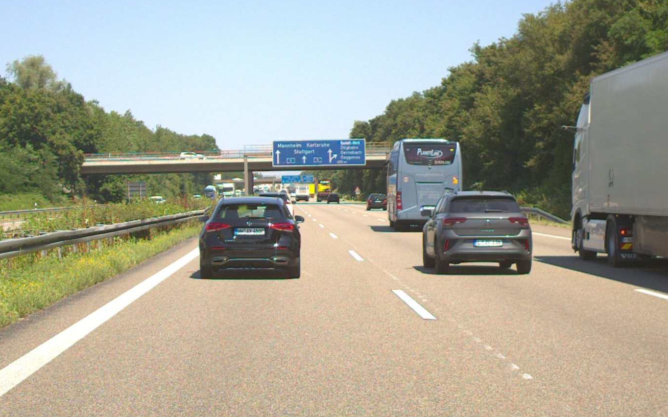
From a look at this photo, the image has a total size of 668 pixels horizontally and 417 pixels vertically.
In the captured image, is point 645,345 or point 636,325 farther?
point 636,325

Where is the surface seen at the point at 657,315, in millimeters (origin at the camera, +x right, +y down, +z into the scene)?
(4032, 1325, 21021)

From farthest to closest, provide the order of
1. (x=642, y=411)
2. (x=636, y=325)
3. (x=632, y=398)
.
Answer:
1. (x=636, y=325)
2. (x=632, y=398)
3. (x=642, y=411)

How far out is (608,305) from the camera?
75.3ft

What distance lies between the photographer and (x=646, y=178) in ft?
106

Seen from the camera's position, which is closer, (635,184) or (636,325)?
(636,325)

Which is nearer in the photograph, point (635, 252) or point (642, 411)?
point (642, 411)

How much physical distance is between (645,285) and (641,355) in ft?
37.6

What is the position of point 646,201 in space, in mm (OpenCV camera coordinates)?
(5989, -137, 32279)

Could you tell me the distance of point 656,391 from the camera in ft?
42.8

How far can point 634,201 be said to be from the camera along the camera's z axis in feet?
109

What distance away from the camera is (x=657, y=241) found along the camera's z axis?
32.6 m

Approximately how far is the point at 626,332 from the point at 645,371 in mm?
4115

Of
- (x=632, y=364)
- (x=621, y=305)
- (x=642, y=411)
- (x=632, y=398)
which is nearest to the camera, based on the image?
(x=642, y=411)

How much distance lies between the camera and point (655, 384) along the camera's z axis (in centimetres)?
1359

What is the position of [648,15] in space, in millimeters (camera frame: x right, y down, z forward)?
(14524, -8860, 77749)

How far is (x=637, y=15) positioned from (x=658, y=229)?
47.0 m

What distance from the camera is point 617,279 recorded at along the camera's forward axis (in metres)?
29.6

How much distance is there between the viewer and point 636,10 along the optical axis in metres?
79.1

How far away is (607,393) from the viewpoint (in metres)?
12.8

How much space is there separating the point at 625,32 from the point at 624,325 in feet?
199

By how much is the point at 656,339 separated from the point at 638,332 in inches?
37.3

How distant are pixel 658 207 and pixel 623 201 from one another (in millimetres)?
3116
